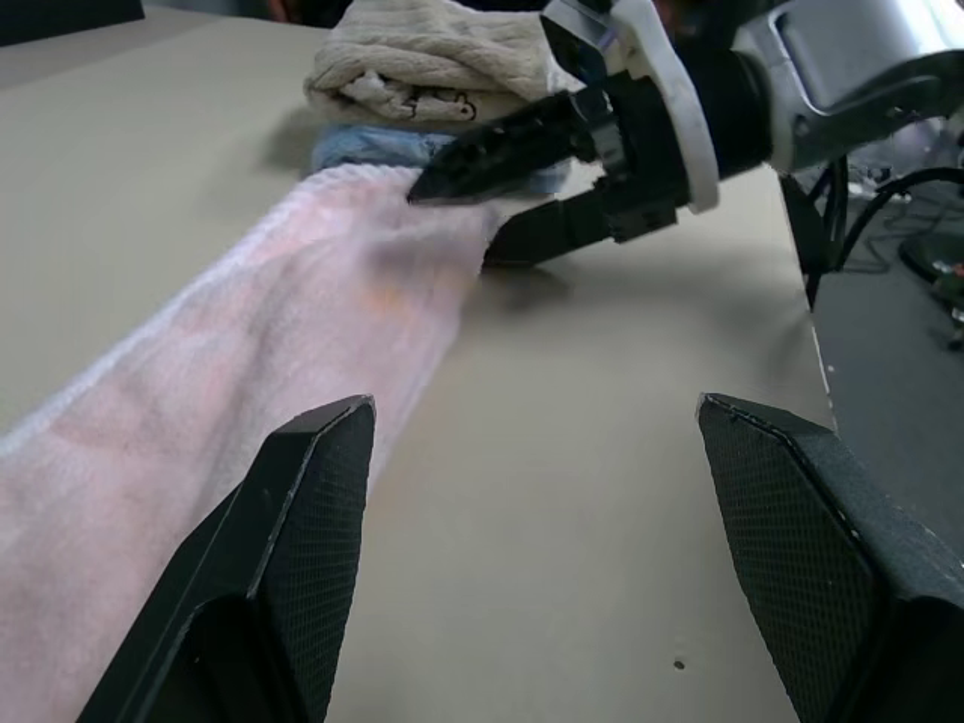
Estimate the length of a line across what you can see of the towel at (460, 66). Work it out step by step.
Real size: about 14.1 cm
Opposite edges: (317, 56), (556, 74)
Apparent size = sqrt((556 - 317)^2 + (74 - 56)^2) = 240 px
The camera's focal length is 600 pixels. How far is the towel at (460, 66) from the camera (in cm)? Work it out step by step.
Depth = focal length * real size / apparent size = 600 * 14.1 / 240 = 35.2 cm
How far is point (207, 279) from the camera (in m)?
0.229
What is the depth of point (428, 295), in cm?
24.9
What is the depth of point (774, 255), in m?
0.329
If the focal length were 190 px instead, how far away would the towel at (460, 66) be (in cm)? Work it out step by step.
Depth = focal length * real size / apparent size = 190 * 14.1 / 240 = 11.2 cm
